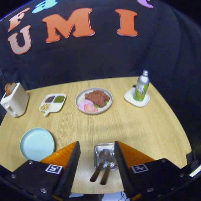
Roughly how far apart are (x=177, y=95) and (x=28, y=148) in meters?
1.111

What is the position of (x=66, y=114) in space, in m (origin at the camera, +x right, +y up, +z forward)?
(-0.184, -0.088, 0.504)

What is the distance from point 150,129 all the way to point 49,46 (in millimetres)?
848

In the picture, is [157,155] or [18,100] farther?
[18,100]

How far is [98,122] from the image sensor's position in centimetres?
44.7

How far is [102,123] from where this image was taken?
0.441m

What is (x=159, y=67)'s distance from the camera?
675 millimetres

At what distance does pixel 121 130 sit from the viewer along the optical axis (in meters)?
0.401

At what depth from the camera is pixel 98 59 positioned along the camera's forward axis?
64.6cm

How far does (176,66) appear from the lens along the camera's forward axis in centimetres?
63.6

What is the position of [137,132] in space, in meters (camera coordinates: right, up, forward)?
(0.163, -0.156, 0.381)

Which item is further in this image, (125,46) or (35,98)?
(35,98)

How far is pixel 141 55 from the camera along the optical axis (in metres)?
0.609

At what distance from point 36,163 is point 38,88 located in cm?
91.0

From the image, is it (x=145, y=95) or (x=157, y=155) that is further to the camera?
(x=145, y=95)

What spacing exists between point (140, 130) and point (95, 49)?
2.037ft

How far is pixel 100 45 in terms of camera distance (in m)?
0.561
